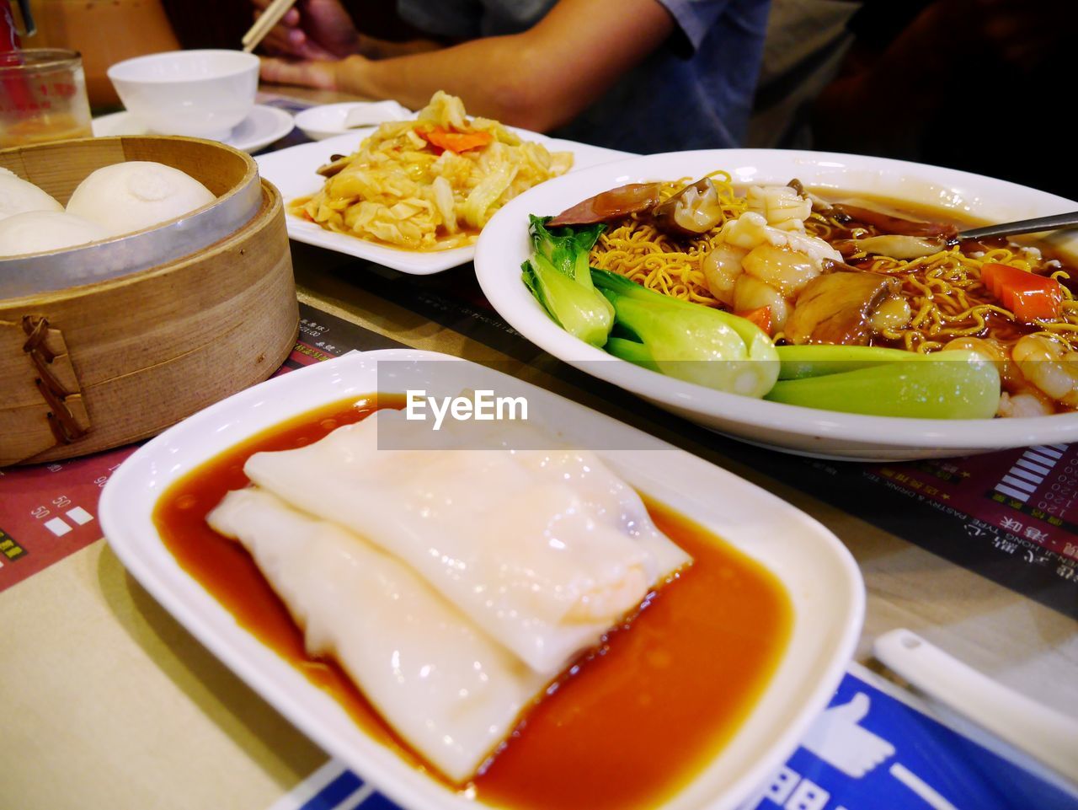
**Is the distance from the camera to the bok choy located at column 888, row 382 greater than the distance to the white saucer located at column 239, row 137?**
no

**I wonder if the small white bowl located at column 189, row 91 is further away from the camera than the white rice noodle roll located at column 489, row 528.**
yes

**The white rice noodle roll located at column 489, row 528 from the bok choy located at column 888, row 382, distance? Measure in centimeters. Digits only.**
15.3

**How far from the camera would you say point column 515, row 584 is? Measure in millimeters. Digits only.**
269

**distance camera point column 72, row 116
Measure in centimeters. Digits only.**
55.9

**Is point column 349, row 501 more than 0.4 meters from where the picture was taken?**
no

